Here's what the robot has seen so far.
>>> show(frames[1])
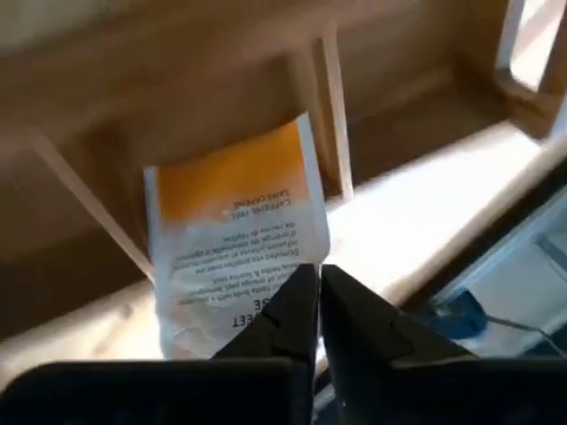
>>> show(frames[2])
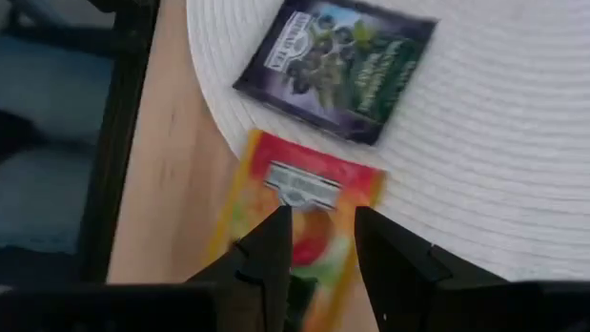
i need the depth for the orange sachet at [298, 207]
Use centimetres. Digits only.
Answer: 13.2
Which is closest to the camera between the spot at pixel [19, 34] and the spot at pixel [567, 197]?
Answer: spot at pixel [567, 197]
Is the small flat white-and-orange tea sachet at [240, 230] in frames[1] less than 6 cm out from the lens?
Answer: no
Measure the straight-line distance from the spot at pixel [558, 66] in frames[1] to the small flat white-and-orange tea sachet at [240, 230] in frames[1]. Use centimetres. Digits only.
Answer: 13.0
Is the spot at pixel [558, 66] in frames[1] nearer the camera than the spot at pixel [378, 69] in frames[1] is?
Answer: yes
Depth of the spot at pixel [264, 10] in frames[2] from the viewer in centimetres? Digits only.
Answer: 16.3
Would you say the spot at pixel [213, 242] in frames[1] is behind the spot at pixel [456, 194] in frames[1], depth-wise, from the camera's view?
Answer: no
